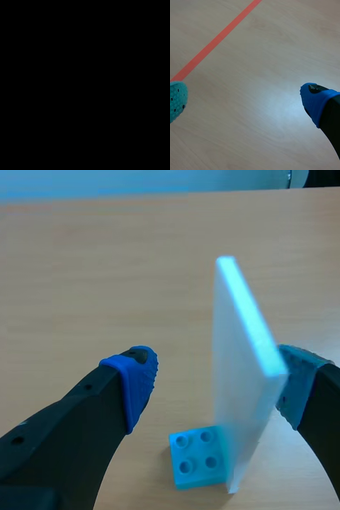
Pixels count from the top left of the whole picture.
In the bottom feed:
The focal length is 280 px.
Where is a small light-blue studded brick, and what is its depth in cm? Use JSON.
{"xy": [195, 457], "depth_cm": 17.0}
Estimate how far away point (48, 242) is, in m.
0.36
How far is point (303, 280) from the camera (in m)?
0.30
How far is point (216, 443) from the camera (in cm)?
17.3
